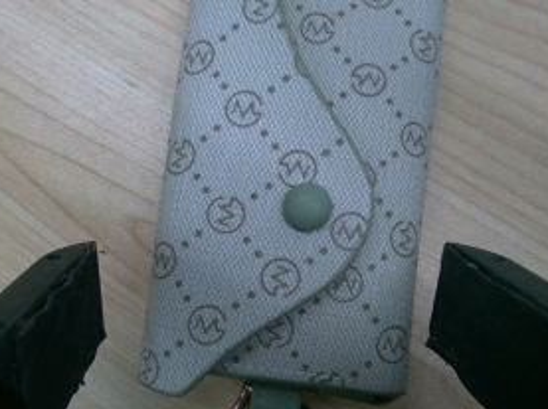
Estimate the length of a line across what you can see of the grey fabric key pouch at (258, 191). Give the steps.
True size ≈ 6.1 cm
Endpoints: (165, 182), (421, 209)
Apparent size = √((421 - 165)² + (209 - 182)²) = 257 px
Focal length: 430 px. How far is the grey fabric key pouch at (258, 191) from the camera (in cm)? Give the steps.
Depth = focal length × true size / apparent size = 430 × 6.1 / 257 = 10.2 cm
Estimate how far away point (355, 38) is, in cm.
10.4
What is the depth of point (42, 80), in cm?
12.4
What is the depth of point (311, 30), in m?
0.10
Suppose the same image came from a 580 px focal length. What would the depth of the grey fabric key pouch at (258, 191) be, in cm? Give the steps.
Depth = focal length × true size / apparent size = 580 × 6.1 / 257 = 13.8 cm
